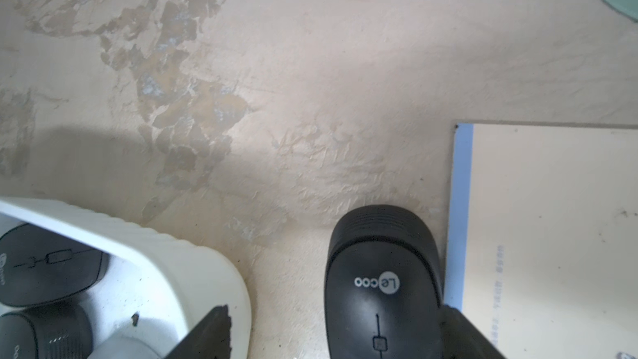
Compared with the fingertips, the notebook at (584, 223) sits off to the side by 0.118 m to the right.
Compared with the fingertips, the black mouse at (383, 308) sits off to the side by 0.022 m to the right.
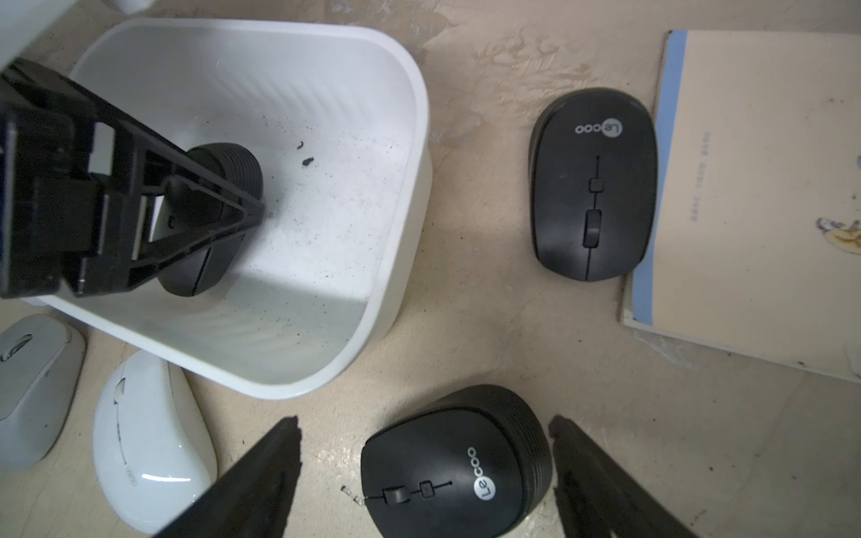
Compared with the fingertips, the black mouse at (238, 172) sits off to the side by 0.120 m to the left.
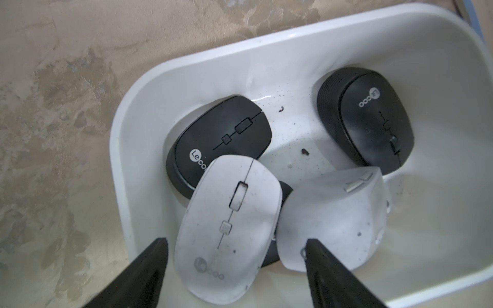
Compared with the fingertips, the bulkier white mouse at (333, 219) sits off to the side by 0.062 m to the right.
